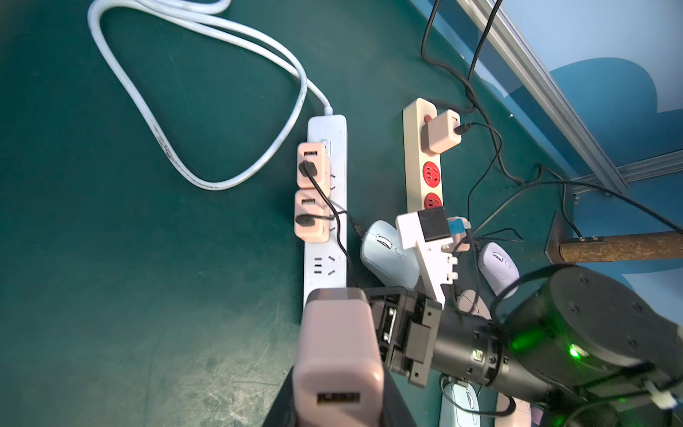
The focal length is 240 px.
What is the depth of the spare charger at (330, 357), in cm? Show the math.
Actual size ≈ 2.5 cm
Opposite edges: (296, 357), (380, 357)
Size in the image = 380 − 296 = 84 px
Distance from the camera = focal length × actual size ÷ size in the image = 240 × 2.5 ÷ 84 = 7.1 cm
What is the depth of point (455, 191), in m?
0.42
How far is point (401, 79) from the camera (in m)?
0.38
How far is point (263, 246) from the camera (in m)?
0.25
